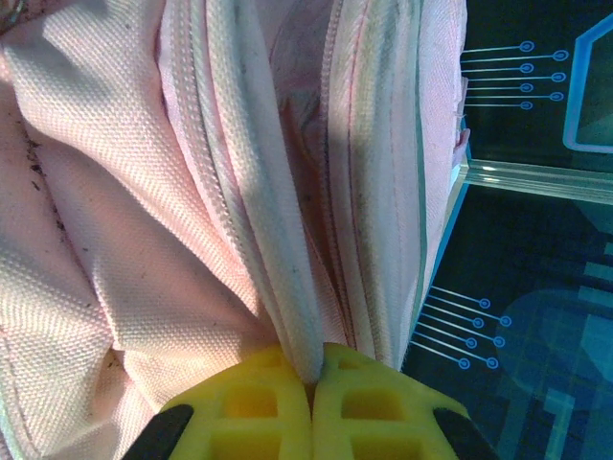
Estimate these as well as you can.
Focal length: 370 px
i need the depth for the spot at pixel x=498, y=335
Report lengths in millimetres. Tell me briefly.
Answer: It's about 617 mm away.
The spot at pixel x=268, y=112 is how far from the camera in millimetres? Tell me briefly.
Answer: Its depth is about 70 mm.
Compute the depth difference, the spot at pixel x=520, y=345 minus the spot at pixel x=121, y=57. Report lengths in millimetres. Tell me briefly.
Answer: Around 525 mm deeper.
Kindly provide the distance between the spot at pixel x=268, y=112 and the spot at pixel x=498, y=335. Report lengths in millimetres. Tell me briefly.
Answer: Estimated: 668 mm.
